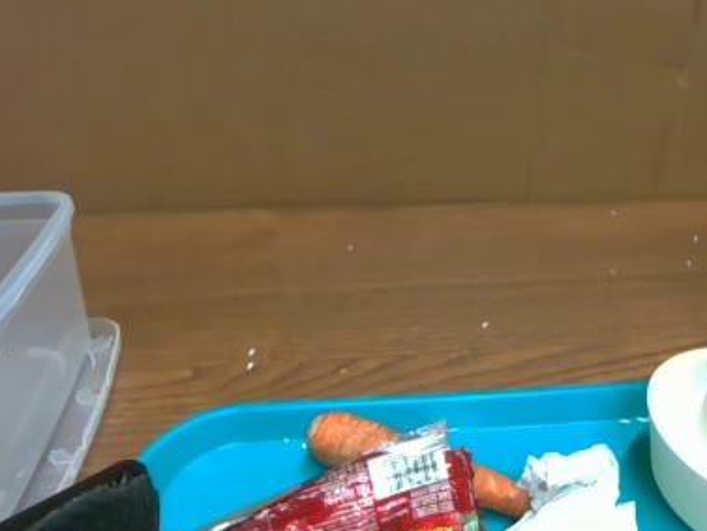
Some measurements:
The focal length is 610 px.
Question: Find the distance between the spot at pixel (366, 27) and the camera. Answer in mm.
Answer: 548 mm

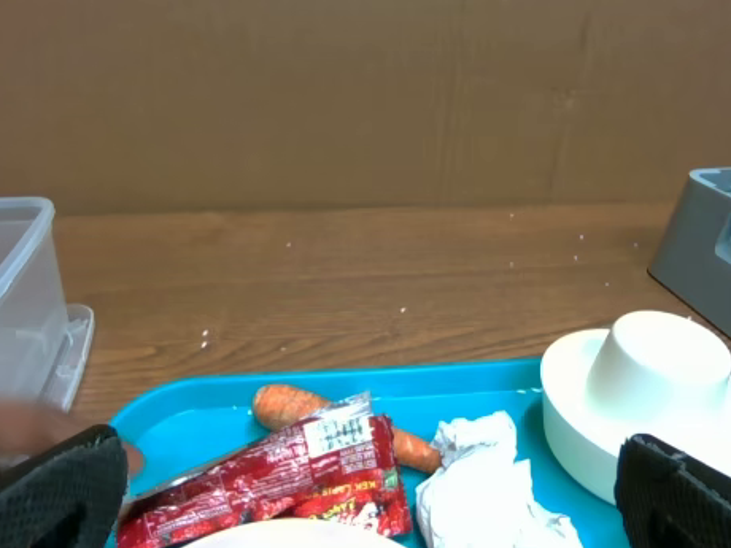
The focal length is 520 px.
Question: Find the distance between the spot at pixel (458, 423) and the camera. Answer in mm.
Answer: 279 mm

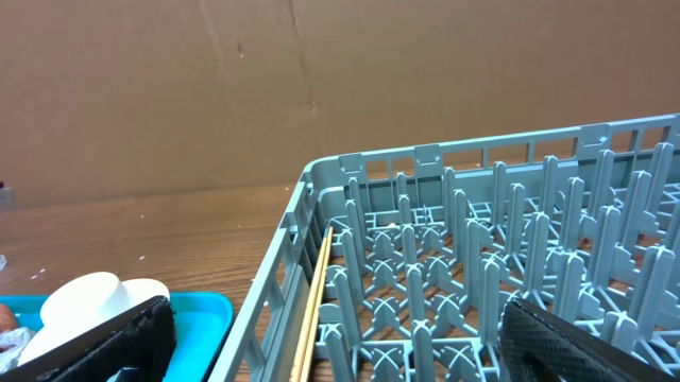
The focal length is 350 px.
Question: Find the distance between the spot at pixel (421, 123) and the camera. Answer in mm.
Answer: 583 mm

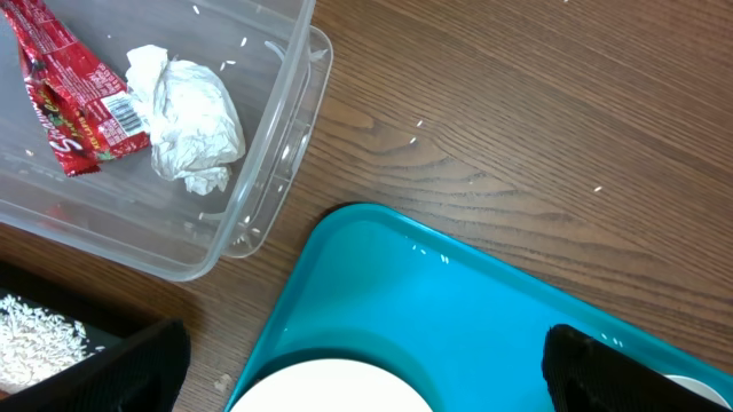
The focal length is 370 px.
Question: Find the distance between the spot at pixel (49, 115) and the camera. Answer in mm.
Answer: 247 mm

